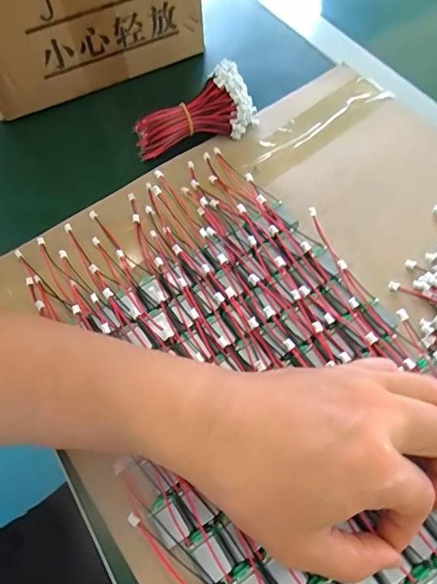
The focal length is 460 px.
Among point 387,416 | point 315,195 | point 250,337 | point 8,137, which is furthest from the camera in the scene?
point 8,137

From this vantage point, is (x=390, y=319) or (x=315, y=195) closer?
(x=390, y=319)

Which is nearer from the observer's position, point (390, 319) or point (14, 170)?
point (390, 319)

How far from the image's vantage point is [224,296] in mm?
317

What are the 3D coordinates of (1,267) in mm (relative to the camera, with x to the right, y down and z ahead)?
(-173, -20, 365)

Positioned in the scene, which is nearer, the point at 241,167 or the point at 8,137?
the point at 241,167

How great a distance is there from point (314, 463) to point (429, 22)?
209.4 centimetres

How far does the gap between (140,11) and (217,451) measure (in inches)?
15.49

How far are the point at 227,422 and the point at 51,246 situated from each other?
23.4 cm

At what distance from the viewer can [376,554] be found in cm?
22.4

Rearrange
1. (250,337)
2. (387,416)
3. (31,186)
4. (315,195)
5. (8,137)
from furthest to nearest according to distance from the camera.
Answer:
(31,186), (8,137), (315,195), (250,337), (387,416)

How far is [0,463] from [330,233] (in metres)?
0.992

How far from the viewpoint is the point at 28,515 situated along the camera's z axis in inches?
16.58

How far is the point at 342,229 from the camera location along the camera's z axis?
36.6cm

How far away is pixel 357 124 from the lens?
42.6 cm

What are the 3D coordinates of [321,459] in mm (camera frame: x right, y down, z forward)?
(43, 70, 193)

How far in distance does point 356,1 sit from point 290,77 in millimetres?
1632

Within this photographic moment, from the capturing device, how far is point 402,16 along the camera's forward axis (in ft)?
5.856

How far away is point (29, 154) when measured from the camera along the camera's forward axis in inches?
27.27

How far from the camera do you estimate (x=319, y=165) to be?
15.99 inches

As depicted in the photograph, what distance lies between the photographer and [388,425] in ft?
0.684

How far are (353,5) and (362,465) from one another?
6.645ft

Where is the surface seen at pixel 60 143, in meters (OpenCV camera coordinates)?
(-0.245, -0.229, 0.710)
